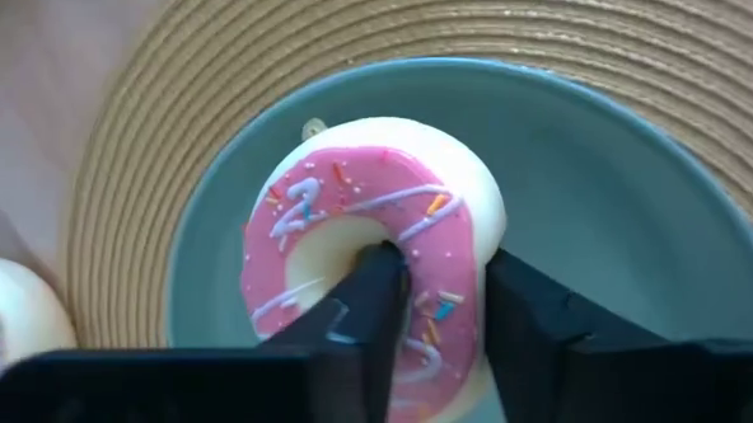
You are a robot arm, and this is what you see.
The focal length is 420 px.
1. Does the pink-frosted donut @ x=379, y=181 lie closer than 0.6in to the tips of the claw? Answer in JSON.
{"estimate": false}
